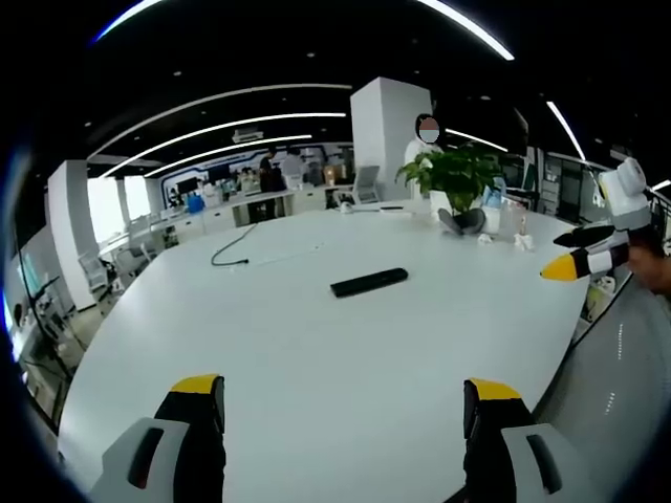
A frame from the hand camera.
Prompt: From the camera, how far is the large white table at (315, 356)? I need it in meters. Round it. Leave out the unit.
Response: 0.26

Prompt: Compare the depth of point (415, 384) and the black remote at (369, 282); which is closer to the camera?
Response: point (415, 384)

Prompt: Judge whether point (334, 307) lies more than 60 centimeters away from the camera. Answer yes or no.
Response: no

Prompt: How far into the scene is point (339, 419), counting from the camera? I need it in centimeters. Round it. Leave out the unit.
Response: 18

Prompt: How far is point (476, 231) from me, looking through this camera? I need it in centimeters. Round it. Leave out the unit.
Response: 64

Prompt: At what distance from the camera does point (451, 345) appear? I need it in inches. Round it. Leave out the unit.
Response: 10

